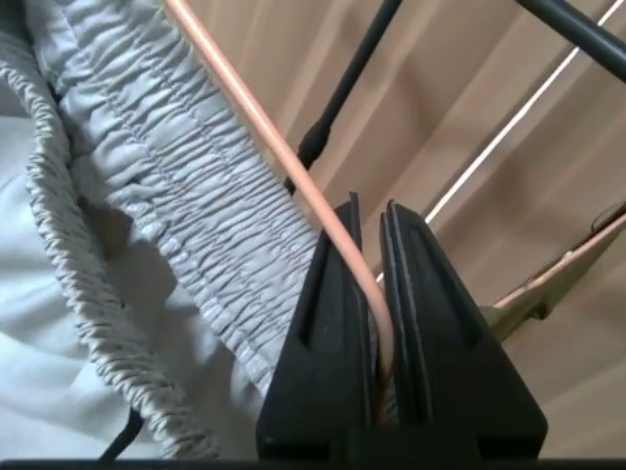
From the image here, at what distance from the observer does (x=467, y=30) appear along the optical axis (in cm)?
54.6

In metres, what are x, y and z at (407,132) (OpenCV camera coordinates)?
(0.149, -0.160, 0.658)

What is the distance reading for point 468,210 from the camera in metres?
0.64

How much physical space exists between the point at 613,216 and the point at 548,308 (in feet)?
0.56

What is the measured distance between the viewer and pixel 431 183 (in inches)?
26.22

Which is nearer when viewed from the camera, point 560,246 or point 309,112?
point 560,246

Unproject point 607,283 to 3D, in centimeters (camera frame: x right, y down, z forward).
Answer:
(40.3, 6.7, 55.2)

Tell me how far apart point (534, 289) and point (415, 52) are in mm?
389

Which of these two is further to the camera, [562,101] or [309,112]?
[309,112]

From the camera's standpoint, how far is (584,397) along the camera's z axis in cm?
63.2

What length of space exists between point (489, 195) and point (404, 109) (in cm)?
18.3

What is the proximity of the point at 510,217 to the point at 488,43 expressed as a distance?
24.1 cm

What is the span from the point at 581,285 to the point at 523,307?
88mm

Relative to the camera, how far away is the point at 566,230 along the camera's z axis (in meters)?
0.56

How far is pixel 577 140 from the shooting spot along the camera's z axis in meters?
0.51

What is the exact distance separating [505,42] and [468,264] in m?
0.33

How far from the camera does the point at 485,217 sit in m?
0.63

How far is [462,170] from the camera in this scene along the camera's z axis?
62.6 centimetres

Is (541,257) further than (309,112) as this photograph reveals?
No

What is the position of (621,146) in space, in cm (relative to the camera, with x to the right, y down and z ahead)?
(37.0, -10.6, 48.2)

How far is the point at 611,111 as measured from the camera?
476mm
